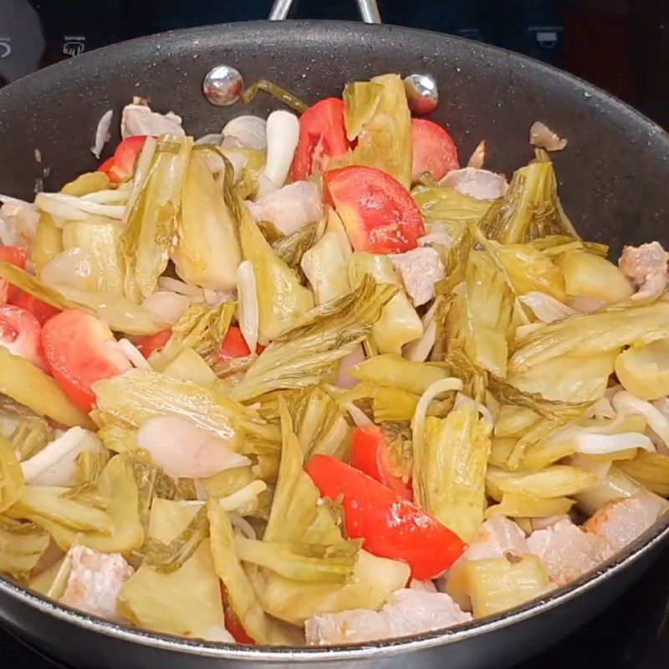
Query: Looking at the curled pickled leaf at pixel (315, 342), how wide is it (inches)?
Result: 0.9
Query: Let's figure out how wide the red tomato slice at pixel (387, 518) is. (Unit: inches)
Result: 0.8
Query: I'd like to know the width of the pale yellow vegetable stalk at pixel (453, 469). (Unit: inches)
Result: 1.0
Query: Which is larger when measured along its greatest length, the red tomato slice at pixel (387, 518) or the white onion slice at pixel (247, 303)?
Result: red tomato slice
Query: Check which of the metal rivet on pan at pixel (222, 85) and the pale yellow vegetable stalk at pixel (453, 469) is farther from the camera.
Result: metal rivet on pan
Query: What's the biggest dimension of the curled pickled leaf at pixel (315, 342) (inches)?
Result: 2.8
